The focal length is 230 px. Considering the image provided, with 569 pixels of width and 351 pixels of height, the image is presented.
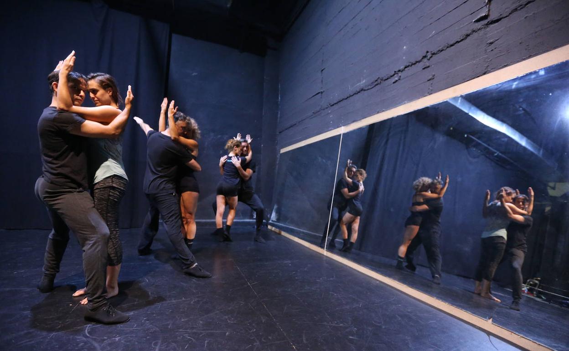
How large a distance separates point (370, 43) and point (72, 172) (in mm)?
2884

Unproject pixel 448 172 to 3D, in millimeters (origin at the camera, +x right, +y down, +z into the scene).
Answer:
(1179, -18, 1679)

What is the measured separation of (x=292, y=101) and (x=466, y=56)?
296 centimetres

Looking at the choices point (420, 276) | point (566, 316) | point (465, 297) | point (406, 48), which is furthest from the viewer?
point (406, 48)

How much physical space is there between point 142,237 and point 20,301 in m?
1.00

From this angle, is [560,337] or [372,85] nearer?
[560,337]

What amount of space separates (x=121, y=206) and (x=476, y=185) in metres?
4.26

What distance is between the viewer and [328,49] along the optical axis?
11.1 feet

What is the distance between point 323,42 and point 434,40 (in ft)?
6.31

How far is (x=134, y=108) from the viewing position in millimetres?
3678

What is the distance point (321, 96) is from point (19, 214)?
14.4 ft

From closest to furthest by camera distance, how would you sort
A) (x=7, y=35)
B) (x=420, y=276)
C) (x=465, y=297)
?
(x=465, y=297) < (x=420, y=276) < (x=7, y=35)

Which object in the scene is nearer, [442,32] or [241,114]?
[442,32]

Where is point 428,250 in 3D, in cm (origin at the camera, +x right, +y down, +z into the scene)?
(106, 56, 173)

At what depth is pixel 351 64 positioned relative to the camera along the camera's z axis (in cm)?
289

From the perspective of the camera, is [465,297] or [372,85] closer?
[465,297]

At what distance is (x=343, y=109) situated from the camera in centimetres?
299

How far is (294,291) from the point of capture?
173cm

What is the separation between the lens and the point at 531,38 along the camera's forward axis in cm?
139

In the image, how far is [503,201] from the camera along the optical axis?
4.47ft

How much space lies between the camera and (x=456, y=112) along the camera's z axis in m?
1.68

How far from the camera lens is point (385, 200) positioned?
214cm

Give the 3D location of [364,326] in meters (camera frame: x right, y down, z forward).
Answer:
(0.46, 0.86, 1.33)
